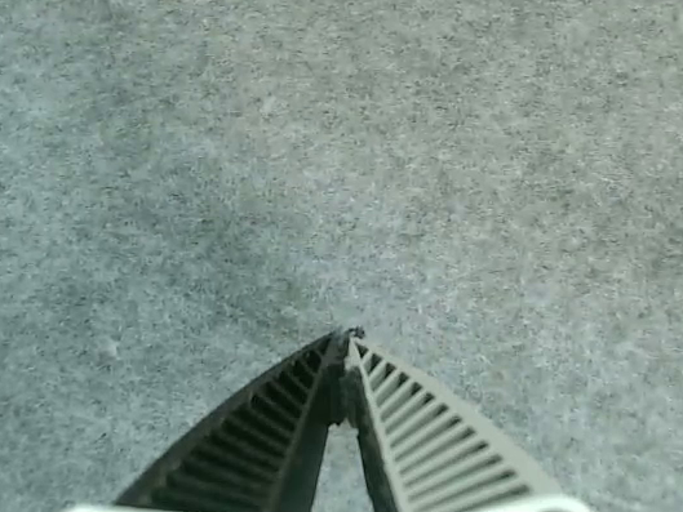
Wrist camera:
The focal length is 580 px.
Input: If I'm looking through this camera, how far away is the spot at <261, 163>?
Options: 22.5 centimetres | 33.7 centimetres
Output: 22.5 centimetres
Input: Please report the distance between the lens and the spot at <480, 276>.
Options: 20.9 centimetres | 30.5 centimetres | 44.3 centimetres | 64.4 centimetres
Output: 20.9 centimetres
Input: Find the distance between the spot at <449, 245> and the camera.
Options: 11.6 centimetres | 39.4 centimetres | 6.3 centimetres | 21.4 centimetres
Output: 21.4 centimetres
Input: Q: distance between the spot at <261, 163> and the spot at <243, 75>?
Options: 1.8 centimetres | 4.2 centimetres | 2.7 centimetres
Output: 4.2 centimetres
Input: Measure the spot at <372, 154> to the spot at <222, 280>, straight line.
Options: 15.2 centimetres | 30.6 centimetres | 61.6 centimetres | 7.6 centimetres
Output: 7.6 centimetres
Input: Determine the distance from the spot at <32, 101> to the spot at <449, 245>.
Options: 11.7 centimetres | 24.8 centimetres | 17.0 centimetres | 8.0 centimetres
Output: 17.0 centimetres
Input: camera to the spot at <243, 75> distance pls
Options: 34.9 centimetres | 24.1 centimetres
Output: 24.1 centimetres
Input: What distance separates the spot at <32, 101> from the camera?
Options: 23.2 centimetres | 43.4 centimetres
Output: 23.2 centimetres
